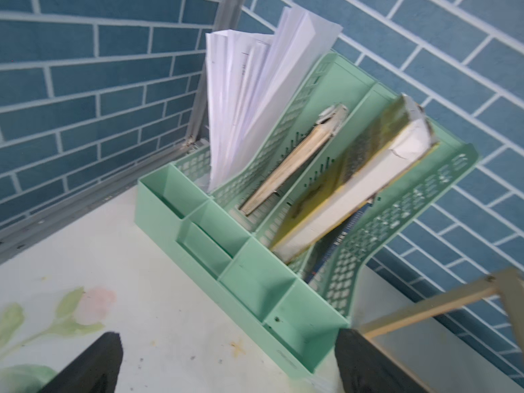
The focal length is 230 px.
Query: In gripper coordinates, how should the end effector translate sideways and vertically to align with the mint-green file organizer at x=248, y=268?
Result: Right 3.1 centimetres; down 15.2 centimetres.
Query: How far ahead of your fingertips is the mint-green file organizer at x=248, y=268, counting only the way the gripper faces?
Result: 20.8 centimetres.
